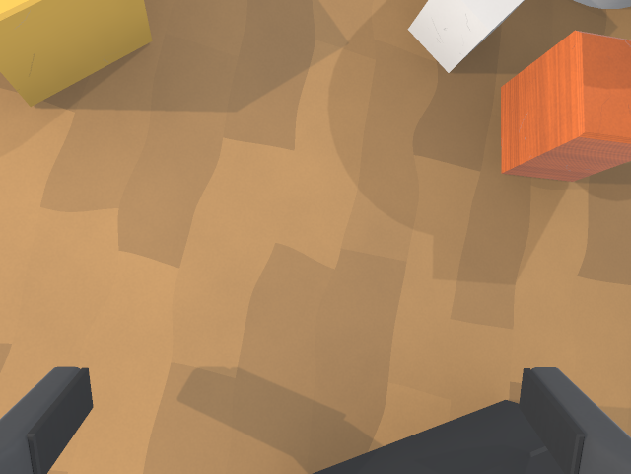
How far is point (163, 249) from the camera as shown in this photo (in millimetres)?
157

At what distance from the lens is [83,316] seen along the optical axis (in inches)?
5.90

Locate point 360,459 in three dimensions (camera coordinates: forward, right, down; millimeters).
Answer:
(156, 14, 68)

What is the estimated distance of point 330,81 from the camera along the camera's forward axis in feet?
0.58

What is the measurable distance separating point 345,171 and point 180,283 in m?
0.07

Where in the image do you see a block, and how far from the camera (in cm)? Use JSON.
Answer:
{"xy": [458, 27], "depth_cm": 16.7}

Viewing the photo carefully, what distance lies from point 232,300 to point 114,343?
37mm

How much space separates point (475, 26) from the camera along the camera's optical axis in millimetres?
162

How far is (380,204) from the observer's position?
174mm

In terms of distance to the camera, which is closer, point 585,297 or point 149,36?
point 149,36

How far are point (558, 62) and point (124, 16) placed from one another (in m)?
0.13

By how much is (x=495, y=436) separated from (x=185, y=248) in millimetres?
106

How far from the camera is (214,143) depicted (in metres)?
0.17

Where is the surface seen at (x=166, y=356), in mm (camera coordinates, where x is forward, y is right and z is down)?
(153, -45, 36)

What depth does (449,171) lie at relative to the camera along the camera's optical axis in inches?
7.14

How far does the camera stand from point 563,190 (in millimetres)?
190
